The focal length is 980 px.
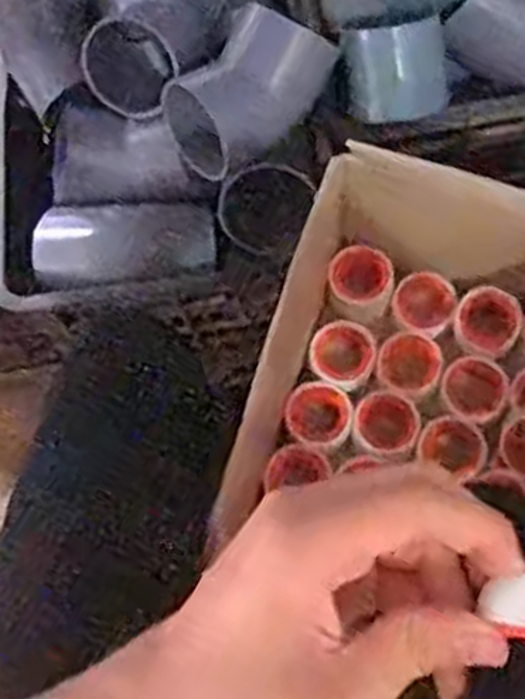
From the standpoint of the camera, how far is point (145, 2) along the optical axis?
0.96m

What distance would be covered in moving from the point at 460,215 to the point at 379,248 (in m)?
0.07

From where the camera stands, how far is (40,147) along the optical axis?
0.97 m

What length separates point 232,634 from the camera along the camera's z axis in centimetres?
34.2

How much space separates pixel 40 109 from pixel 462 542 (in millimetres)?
764

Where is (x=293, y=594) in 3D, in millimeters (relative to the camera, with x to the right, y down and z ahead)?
(11, 81, 336)

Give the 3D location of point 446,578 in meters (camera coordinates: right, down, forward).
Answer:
(0.067, 0.082, 0.360)

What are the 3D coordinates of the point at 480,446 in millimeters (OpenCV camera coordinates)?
(176, 77, 790)

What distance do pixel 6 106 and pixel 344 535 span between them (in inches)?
30.42

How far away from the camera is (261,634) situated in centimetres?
33.8

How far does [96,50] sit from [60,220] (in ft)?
0.55

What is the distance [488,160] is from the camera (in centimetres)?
94.4

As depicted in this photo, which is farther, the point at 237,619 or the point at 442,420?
the point at 442,420

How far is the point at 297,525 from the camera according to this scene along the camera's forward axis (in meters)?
0.34

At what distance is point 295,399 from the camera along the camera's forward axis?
2.690ft

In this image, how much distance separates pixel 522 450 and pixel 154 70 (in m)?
0.50

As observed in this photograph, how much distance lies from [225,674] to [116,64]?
2.376 feet

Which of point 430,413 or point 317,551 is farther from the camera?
point 430,413

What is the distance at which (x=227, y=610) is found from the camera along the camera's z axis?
0.35 metres

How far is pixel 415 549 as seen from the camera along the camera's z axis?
1.180 feet
